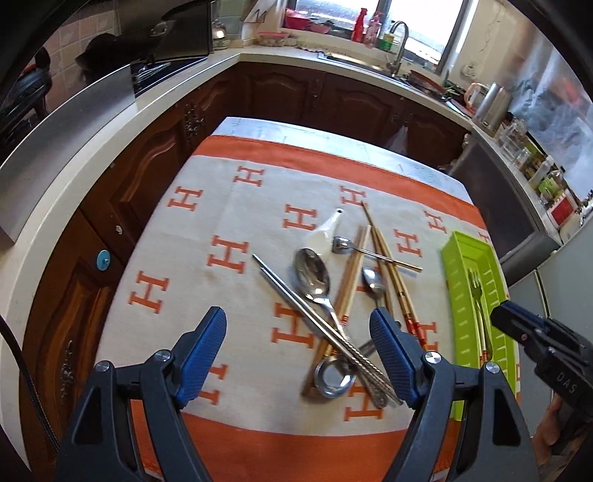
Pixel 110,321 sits 0.194 m from the camera.
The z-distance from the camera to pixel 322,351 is 0.223 m.
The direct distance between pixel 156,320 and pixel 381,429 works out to 0.279 m.
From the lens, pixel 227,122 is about 0.451 m away.
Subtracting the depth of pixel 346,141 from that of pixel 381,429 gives -0.296 m.
